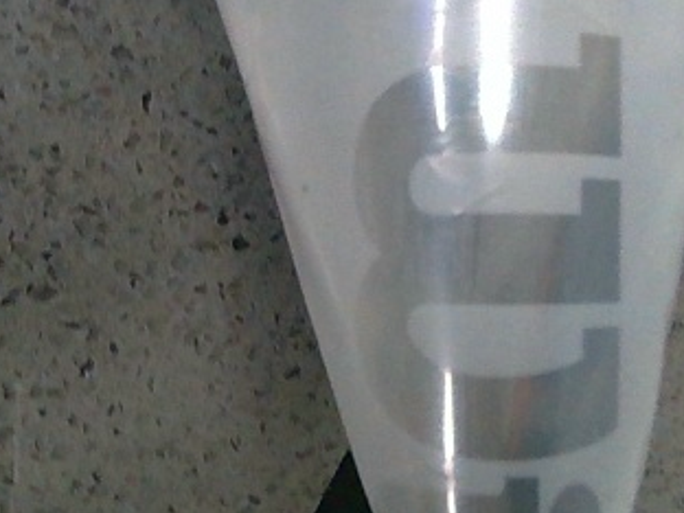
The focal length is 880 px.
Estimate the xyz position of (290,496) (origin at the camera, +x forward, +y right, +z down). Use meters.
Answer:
(0.158, -0.009, 0.043)

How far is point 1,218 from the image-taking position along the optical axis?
123 millimetres

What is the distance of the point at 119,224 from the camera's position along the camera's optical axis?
132 mm

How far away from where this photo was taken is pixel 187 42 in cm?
13.0

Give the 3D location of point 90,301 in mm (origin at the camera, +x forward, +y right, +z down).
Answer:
(133, -38, 7)

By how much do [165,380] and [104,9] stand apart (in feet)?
0.191

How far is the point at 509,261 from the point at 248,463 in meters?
0.104

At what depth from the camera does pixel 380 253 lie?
0.061 metres

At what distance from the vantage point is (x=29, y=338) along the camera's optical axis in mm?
130

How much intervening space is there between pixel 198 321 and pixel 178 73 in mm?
40

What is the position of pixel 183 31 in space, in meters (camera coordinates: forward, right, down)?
(0.129, -0.024, -0.033)

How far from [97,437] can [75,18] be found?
0.210 ft

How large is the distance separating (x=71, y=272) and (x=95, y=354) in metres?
0.014

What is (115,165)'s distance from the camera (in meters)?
0.129

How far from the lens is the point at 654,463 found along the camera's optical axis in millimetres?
209

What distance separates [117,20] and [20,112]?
0.062 ft

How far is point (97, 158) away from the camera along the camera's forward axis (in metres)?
0.128

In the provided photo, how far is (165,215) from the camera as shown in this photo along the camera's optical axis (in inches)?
5.33
